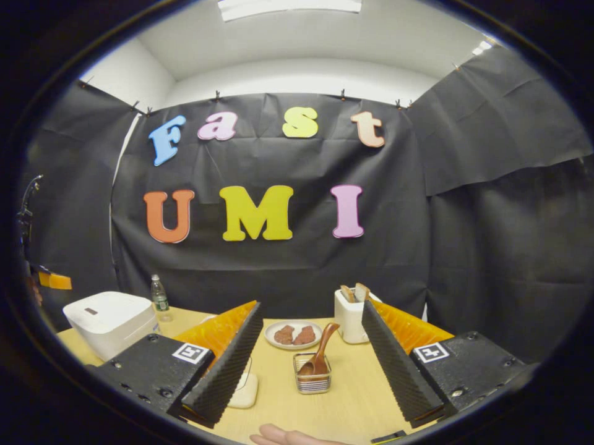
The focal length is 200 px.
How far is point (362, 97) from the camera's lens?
1.07 meters

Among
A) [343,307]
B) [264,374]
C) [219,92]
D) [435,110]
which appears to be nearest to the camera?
[264,374]

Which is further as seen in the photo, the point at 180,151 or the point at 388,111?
the point at 388,111

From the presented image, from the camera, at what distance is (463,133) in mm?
598

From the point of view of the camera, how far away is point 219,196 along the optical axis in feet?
3.11

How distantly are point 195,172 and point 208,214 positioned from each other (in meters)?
0.28

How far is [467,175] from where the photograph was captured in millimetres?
630

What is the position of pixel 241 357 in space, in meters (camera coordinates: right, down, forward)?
(-0.032, 0.083, 0.082)

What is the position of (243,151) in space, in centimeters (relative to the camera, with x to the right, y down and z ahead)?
(-28.3, -41.8, 95.9)

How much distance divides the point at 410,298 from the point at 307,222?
790 millimetres

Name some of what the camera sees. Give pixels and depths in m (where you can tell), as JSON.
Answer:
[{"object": "chopstick holder", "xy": [312, 381]}, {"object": "wooden spoon", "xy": [319, 354], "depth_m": 0.359}]

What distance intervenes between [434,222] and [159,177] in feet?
5.14

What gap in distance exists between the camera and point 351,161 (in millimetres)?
1027

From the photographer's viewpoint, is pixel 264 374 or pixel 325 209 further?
pixel 325 209

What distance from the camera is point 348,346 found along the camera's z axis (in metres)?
0.51

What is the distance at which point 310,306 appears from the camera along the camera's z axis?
39.03 inches

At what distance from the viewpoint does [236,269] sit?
96.0cm

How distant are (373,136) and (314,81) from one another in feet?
2.09
